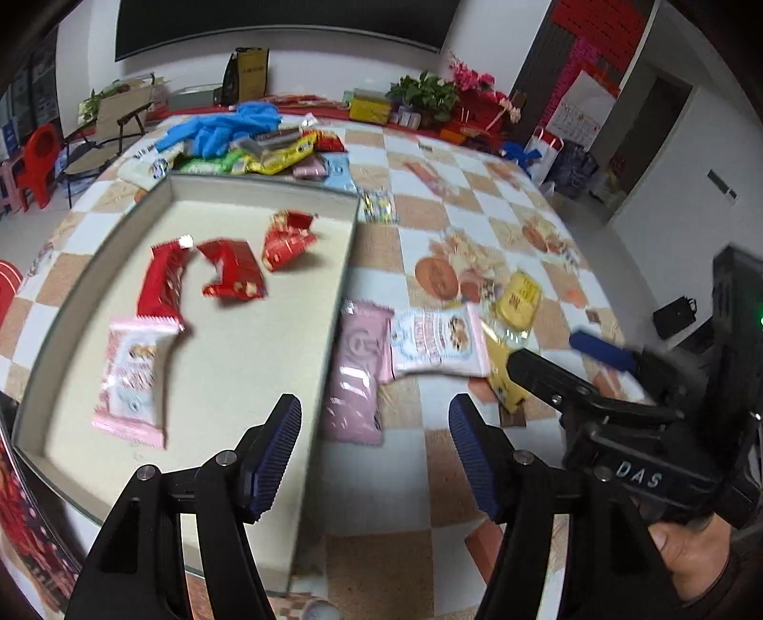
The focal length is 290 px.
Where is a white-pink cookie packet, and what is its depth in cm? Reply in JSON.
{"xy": [437, 339], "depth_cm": 19.2}
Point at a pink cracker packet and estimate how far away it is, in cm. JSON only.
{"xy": [131, 382], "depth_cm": 12.5}
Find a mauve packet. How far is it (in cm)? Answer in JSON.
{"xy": [358, 372], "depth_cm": 17.4}
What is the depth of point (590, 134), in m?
1.112
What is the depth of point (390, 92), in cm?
102.8
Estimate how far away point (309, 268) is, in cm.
22.4
